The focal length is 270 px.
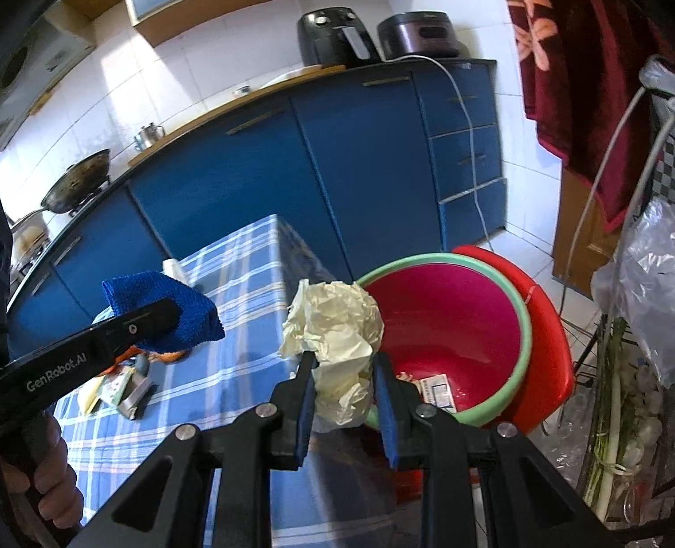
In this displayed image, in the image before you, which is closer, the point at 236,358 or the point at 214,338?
the point at 214,338

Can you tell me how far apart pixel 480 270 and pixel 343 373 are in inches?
10.99

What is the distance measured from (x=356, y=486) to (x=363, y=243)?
2.459 feet

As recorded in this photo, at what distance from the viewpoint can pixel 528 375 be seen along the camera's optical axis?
23.6cm

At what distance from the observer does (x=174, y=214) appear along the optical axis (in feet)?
1.962

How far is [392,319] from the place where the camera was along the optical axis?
1.320 feet

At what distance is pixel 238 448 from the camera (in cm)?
5.8

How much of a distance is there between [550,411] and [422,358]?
28.2 cm

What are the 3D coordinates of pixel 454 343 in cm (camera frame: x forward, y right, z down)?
(40.5, 19.1, 11.1)

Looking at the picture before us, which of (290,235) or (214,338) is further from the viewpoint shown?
(290,235)

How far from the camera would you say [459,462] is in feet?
0.168

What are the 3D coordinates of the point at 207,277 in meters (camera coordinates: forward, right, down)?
(0.389, -0.201, 0.003)

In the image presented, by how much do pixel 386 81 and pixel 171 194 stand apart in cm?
64.7

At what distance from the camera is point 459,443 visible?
5.8 centimetres

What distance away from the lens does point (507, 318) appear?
279 millimetres

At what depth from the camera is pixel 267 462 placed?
6.0cm

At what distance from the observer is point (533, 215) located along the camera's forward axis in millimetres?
902

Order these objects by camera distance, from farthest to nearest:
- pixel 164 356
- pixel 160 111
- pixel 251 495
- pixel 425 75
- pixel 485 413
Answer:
1. pixel 160 111
2. pixel 425 75
3. pixel 164 356
4. pixel 485 413
5. pixel 251 495

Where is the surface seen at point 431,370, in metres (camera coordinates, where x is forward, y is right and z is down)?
(0.458, 0.173, 0.177)

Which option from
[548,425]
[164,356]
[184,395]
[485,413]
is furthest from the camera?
[548,425]

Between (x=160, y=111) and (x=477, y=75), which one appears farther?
(x=160, y=111)

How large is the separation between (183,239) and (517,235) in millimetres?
1292

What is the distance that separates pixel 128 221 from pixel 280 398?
73.1cm
